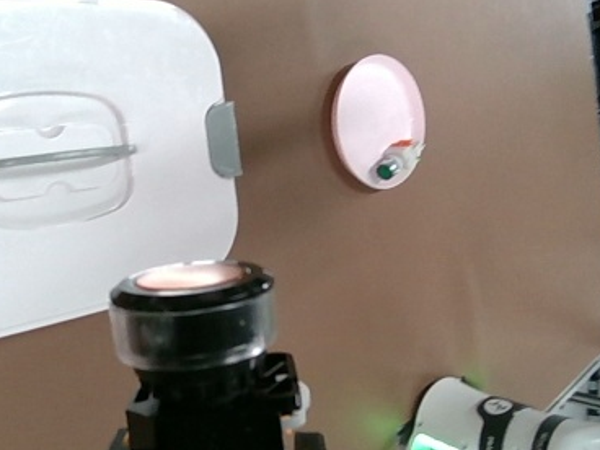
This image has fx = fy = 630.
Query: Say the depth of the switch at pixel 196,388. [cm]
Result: 12.8 cm from the camera.
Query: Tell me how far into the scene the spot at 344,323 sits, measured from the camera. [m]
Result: Close to 0.880 m.
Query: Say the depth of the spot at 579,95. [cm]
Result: I'd say 130.5 cm.
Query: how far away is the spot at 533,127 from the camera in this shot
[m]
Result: About 1.196 m.
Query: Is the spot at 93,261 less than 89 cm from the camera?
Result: yes
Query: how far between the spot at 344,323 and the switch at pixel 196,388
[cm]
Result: That's roughly 76.4 cm.
